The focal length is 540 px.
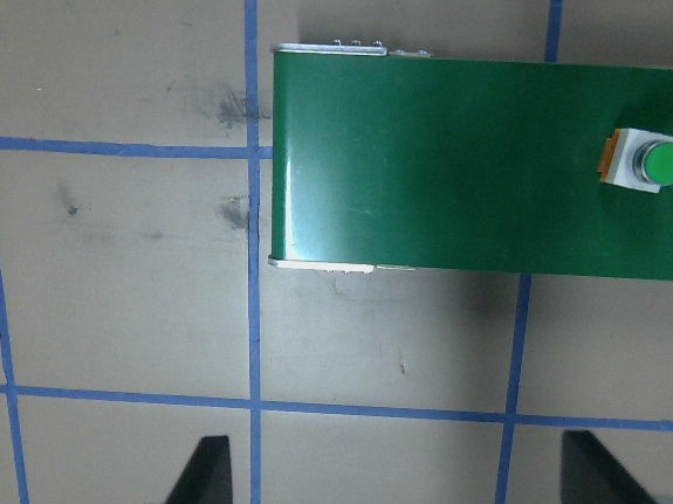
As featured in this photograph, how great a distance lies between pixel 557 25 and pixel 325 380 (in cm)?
36.5

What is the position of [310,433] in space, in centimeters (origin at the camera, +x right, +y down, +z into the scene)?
(-2.5, 17.5, 52.4)

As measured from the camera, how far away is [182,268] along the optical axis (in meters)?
0.49

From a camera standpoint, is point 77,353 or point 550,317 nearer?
point 550,317

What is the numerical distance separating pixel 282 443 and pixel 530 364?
24.7 cm

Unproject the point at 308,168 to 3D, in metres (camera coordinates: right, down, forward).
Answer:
(-0.021, -0.061, 0.398)

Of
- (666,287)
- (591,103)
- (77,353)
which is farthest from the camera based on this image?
(77,353)

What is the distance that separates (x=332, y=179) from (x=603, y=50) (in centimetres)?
24.3

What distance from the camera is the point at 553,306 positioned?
47.6cm

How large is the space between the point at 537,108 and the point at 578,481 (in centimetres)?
30.2

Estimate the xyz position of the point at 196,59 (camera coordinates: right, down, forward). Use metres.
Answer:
(-0.116, -0.160, 0.451)

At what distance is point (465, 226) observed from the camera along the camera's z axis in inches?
15.66

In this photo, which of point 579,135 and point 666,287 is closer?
point 579,135

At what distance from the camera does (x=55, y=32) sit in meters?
0.45

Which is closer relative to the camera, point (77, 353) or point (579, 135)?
point (579, 135)

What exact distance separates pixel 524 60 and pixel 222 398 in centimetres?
40.4

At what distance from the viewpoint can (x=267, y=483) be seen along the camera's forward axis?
0.54m

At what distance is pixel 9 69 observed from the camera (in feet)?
1.52

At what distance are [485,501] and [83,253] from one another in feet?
1.47

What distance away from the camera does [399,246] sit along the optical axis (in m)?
0.41

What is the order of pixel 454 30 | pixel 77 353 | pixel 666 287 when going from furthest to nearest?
pixel 77 353 → pixel 666 287 → pixel 454 30

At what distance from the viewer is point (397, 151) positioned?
39.1 centimetres

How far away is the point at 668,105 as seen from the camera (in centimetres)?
36.9
